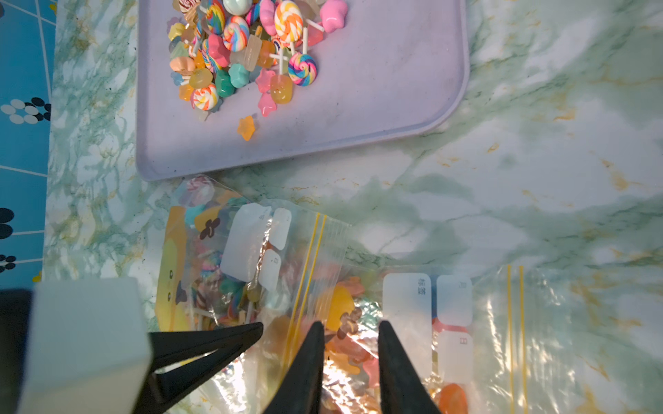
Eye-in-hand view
1. Need the vertical delta between the gripper's pointing axis and the tray located at 387,88 in tool coordinates. Answer in centimeters.
Up by 8.2 cm
2. Determine the lateral and vertical displacement of the end effector required to align it with the pink star candy located at 268,107 in the gripper's own frame. Answer in centimeters.
Left by 7.4 cm / up by 6.6 cm
3. What lateral offset do the fingertips have to make up to be aligned with the ziploc bag located at 475,344? Answer in centimeters.
Right by 7.5 cm
4. Project the fingertip-to-ziploc bag located at 475,344 vector onto the approach axis: how long is it? Answer in centimeters.
2.4 cm
5. Is the target, the tray located at 387,88, left or right of where the fingers are?
Right
